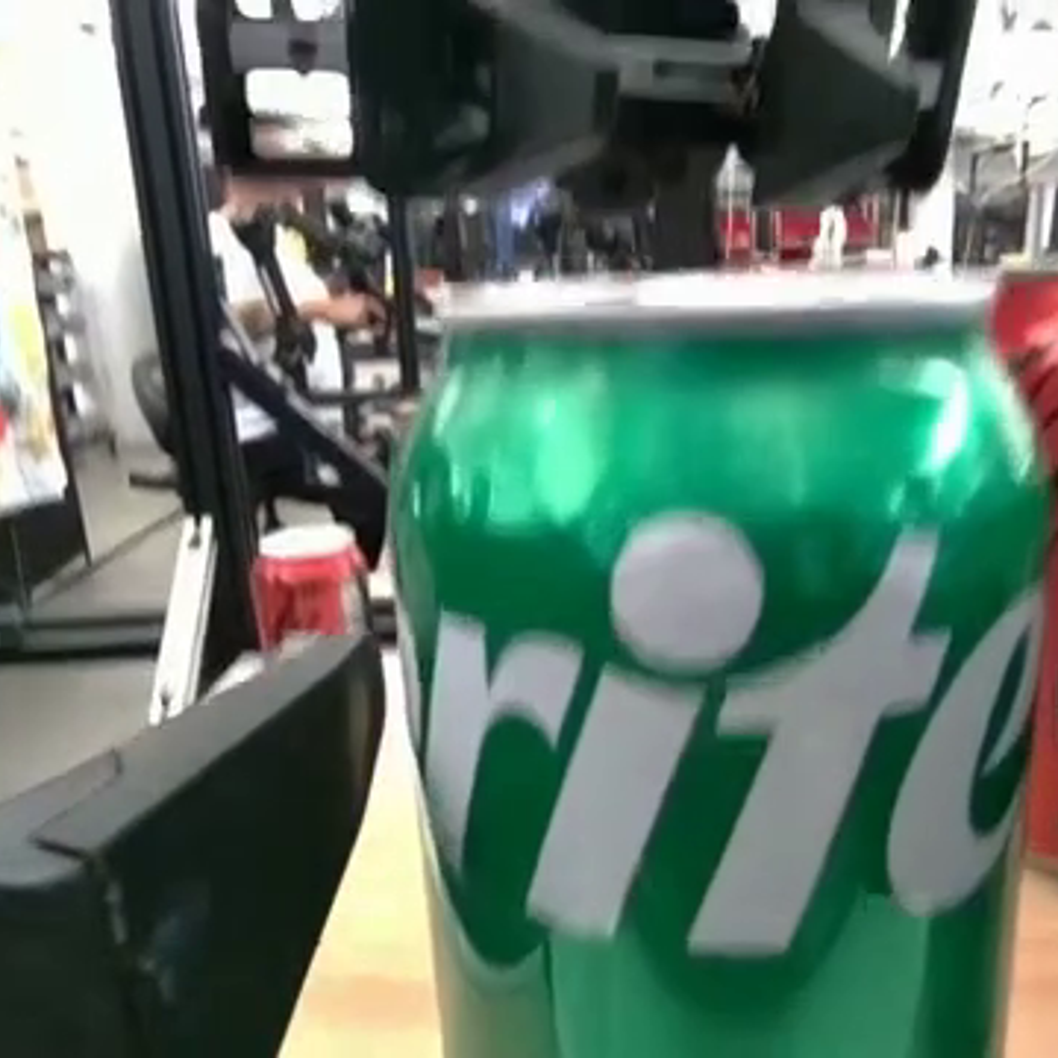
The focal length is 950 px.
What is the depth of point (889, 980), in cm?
8.6
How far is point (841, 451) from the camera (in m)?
0.074
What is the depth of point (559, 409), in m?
0.077
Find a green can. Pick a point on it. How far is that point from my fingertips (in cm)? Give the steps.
Where the fingertips would meet: at (717, 684), depth ~ 10.9 cm
Green can: at (715, 706), depth ~ 7.6 cm
Ahead = object depth - fingertip depth = 7.6 - 10.9 = -3.3 cm
Right of the fingertips ~ -0.3 cm
Down from the fingertips ~ -0.4 cm
Total distance = sqrt(ahead**2 + right**2 + down**2) = sqrt((-3.3)**2 + (-0.3)**2 + (-0.4)**2) = 3.3 cm
